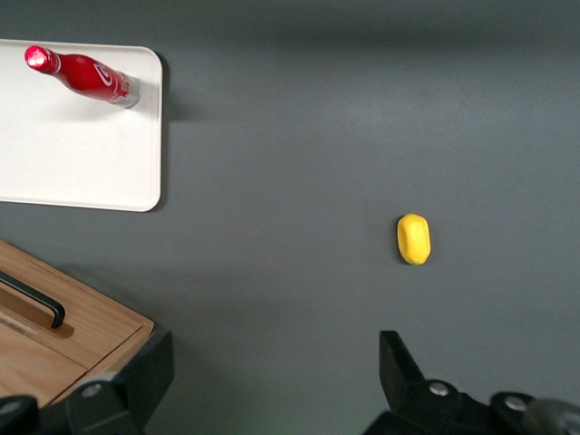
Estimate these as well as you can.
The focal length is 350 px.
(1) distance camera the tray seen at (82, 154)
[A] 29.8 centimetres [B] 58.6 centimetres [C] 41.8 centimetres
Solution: [B]
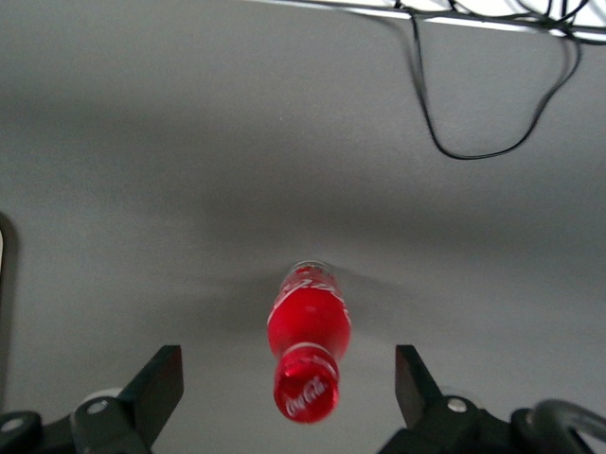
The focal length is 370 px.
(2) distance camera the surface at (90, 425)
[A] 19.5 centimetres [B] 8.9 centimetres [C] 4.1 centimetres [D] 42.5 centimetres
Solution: [B]
